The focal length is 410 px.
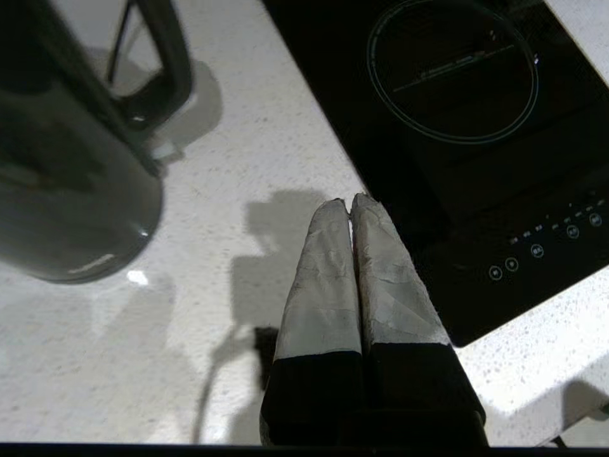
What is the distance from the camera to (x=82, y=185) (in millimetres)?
251

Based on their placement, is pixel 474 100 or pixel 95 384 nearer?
pixel 95 384

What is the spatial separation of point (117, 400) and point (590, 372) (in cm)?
41.3

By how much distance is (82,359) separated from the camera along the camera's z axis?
0.334 meters

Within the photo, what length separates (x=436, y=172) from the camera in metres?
0.412

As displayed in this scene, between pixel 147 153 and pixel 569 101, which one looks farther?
pixel 569 101

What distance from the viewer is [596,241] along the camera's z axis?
0.405 meters

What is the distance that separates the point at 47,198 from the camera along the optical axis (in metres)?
0.235

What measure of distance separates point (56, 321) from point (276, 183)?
22.3 centimetres

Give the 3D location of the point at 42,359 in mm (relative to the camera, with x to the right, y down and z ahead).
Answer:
(-211, 105, 331)

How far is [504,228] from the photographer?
40.0 centimetres

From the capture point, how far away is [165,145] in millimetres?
399

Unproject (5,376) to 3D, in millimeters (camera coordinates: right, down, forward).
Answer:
(-236, 117, 325)

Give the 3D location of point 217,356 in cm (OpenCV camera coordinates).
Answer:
(-7.2, 10.7, 34.4)

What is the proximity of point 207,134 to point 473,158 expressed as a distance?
27.0 cm

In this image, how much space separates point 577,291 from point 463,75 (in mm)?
255

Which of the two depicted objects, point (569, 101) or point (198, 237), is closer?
point (198, 237)

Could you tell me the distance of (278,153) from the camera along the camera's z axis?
0.408 m

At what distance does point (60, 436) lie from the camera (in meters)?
0.312

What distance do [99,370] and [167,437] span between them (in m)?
0.077

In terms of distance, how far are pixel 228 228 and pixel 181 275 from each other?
59mm
